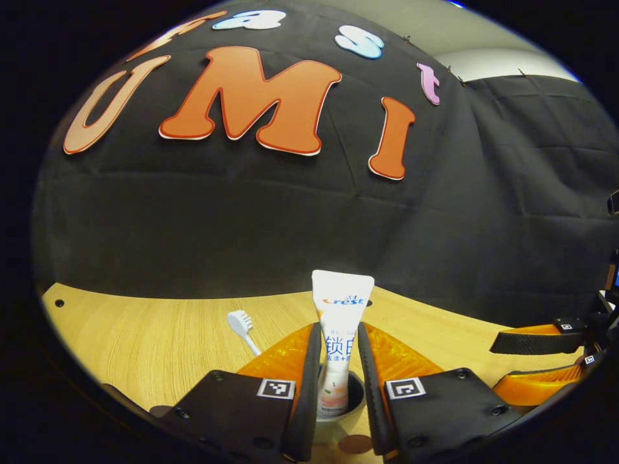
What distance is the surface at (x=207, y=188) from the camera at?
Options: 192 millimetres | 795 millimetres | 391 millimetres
391 millimetres
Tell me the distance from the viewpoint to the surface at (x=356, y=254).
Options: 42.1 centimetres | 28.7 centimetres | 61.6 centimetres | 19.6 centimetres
61.6 centimetres
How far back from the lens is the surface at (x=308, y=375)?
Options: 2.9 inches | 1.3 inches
2.9 inches
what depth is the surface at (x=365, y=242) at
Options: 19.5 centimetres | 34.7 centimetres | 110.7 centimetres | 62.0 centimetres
62.0 centimetres
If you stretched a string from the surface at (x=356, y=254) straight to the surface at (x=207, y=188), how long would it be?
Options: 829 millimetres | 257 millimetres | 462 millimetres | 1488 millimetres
462 millimetres
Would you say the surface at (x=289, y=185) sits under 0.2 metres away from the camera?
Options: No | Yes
No
